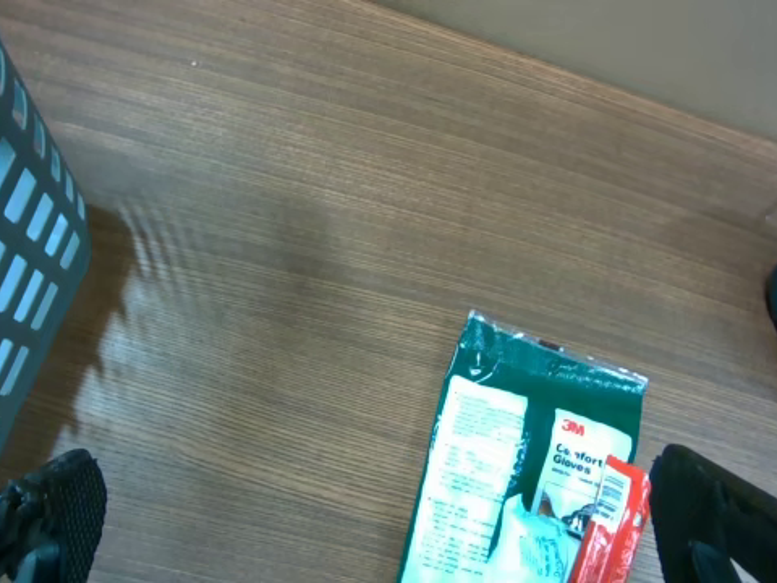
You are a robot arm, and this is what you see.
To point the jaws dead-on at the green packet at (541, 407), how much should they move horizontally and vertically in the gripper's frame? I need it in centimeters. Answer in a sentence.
Shift 10.7 cm right and 14.7 cm down.

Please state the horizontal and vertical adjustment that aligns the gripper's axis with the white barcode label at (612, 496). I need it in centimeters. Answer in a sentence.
That's 15.1 cm right and 19.2 cm down.

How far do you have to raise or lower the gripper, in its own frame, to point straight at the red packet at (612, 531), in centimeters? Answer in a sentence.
Move 20.7 cm down.

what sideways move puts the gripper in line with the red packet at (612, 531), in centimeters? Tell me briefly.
About 14.8 cm right.

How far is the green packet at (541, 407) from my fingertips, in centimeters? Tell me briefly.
27.4 cm from the fingertips.

